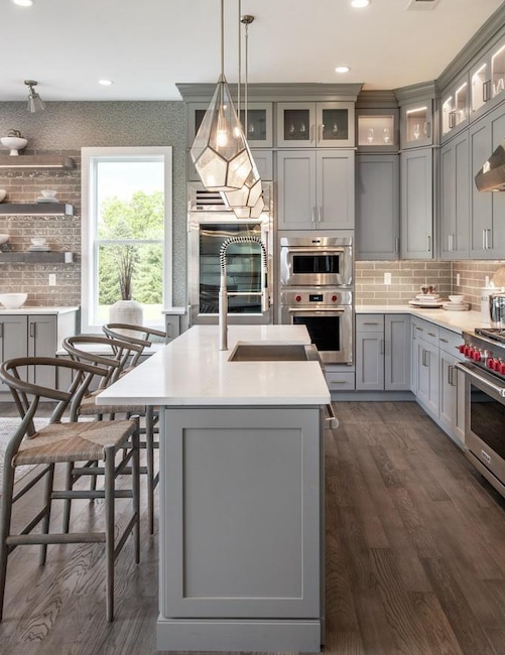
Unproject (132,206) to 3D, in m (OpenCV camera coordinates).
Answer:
(-1.22, -1.25, 6.06)

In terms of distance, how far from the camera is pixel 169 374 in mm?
2370

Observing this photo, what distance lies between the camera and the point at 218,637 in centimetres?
203

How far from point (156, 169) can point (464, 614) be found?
4975 millimetres

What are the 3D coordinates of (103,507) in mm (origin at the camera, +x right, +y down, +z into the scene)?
(-824, 994, 3343)

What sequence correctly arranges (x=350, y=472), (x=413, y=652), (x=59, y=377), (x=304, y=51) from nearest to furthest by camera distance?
1. (x=413, y=652)
2. (x=350, y=472)
3. (x=304, y=51)
4. (x=59, y=377)

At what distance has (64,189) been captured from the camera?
6.01m

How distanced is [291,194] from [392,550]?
356 centimetres

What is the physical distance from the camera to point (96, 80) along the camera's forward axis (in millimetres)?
5244

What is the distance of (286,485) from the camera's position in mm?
2015

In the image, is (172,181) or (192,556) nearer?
(192,556)

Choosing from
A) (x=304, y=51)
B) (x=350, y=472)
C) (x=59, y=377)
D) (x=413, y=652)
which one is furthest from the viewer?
(x=59, y=377)

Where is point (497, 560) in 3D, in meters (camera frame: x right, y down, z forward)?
(1.09, 1.03, 2.60)

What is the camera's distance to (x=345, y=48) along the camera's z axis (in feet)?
14.7

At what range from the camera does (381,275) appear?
19.9 feet

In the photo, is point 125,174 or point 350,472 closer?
point 350,472

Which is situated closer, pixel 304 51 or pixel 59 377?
pixel 304 51

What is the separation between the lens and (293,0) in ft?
12.0

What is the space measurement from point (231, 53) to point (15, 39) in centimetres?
160

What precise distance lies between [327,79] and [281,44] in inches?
36.7

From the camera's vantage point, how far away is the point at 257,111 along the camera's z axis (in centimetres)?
544

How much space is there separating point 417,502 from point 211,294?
2.87 meters

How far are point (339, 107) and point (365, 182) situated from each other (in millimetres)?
763
